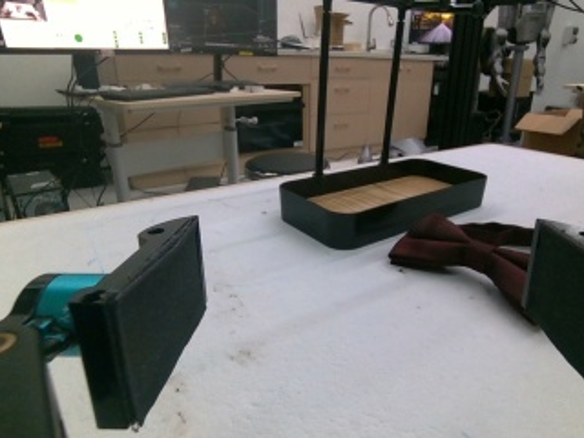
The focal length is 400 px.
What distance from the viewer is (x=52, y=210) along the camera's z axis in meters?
1.499

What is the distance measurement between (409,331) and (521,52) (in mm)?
3497

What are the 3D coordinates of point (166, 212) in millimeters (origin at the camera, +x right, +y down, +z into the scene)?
(-116, -6, 383)

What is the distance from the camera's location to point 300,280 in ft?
0.865

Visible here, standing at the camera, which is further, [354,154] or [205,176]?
[354,154]

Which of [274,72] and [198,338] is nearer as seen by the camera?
[198,338]

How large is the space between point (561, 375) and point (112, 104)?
143.9cm

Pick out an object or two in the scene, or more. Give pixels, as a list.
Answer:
- wooden floor [385,194]
- plain maroon bow tie [462,247]

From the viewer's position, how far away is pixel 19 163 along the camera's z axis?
2.408m

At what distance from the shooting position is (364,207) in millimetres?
364

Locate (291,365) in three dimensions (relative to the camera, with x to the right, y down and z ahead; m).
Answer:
(0.000, 0.070, 0.190)

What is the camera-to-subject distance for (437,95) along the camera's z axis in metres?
3.482

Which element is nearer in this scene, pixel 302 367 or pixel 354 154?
pixel 302 367

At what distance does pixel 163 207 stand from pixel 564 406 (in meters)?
0.351

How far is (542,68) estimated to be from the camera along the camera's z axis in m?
3.128

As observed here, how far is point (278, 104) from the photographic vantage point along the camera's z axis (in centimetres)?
290.3

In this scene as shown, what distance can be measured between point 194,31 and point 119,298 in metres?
1.934

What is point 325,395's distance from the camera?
17.2 centimetres
